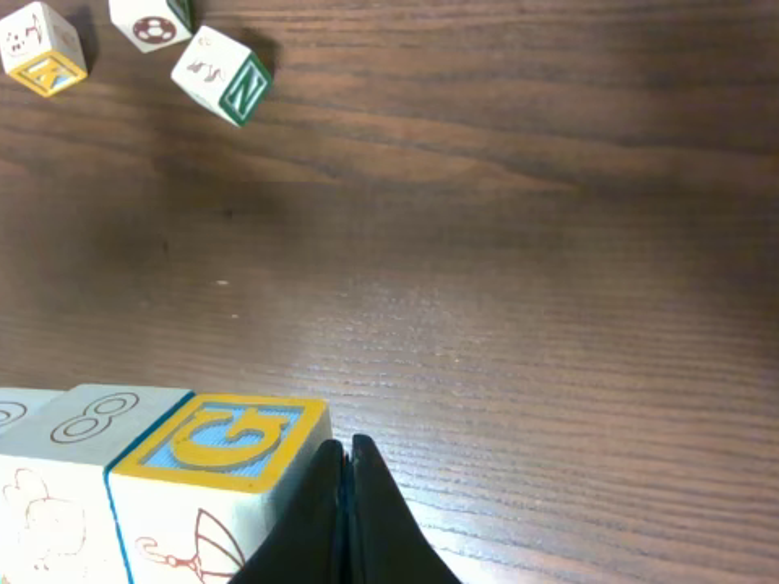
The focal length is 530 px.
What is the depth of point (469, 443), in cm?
22.6
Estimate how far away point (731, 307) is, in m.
0.208
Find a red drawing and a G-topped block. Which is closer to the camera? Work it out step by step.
Red drawing: pixel (218, 560), depth ~ 8.2 cm
G-topped block: pixel (38, 39), depth ~ 26.9 cm
Comparison: 8.2 < 26.9
Closer: red drawing
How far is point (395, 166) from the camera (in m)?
0.247
